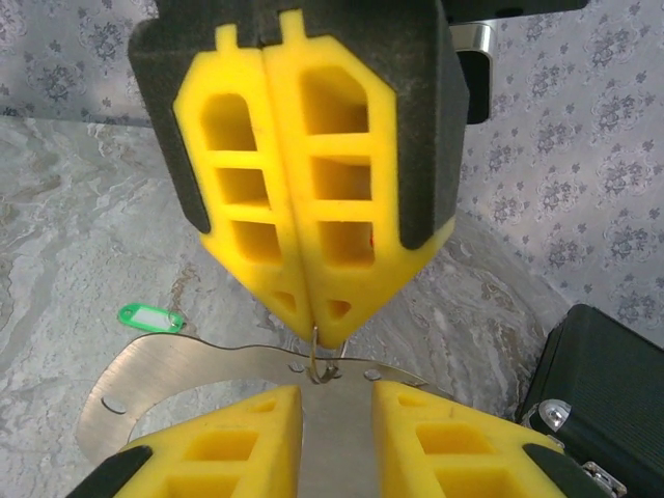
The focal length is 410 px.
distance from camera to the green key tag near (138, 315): 317 mm
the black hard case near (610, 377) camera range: 331 mm
